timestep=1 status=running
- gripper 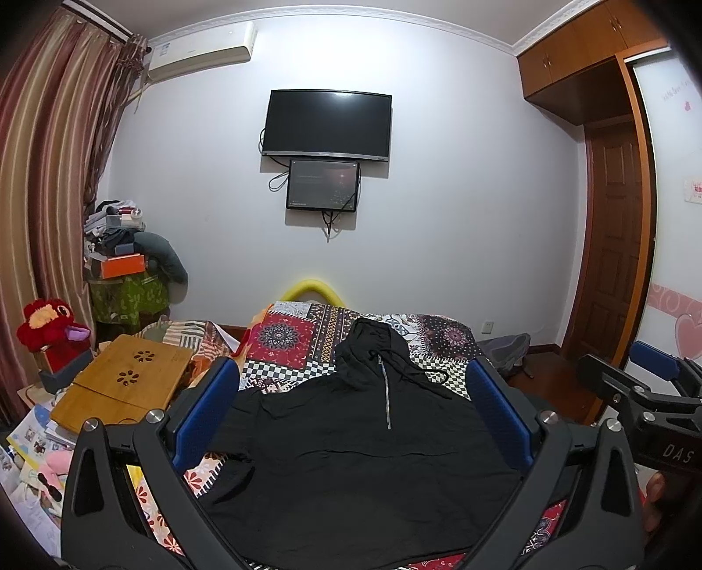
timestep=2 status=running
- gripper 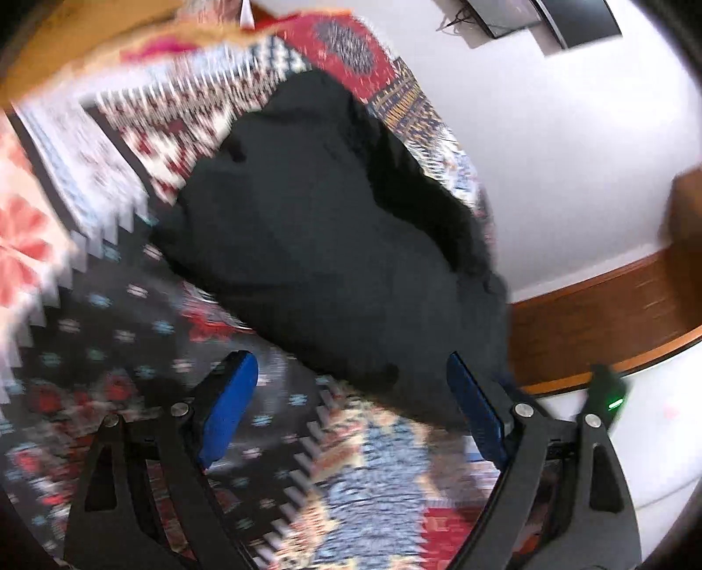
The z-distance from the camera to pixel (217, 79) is 16 centimeters.
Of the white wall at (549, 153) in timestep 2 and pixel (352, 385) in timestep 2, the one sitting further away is the white wall at (549, 153) in timestep 2.
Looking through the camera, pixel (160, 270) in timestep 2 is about 9 centimeters away.
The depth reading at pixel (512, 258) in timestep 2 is 169 centimeters.
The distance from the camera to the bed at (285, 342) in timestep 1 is 70 centimeters.
